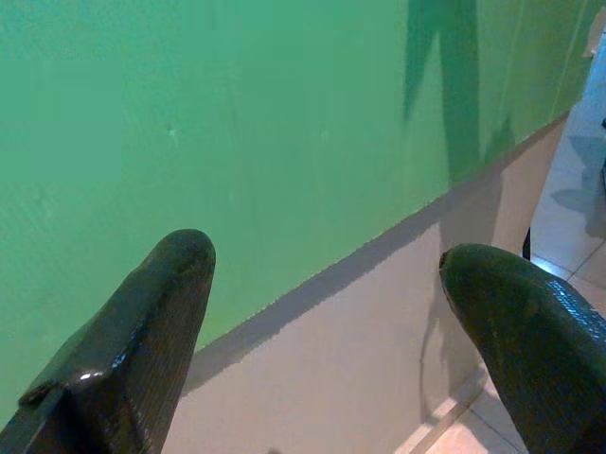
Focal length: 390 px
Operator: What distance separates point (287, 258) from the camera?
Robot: 22.0 cm
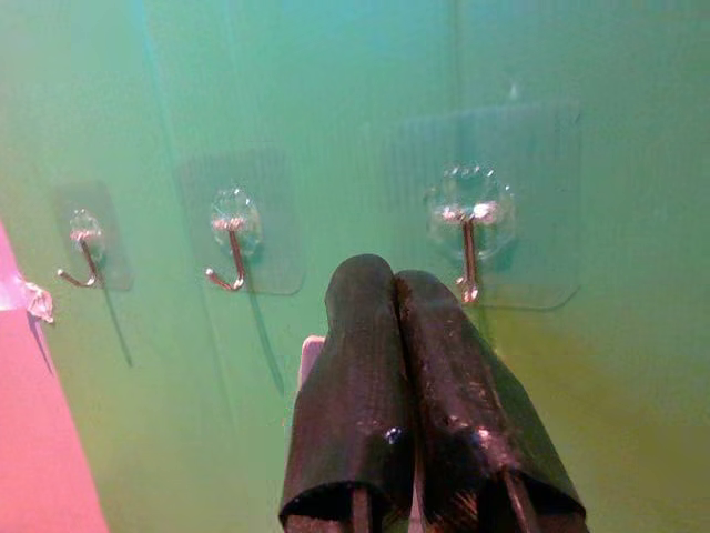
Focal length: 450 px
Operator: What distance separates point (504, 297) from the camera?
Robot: 15.5 cm
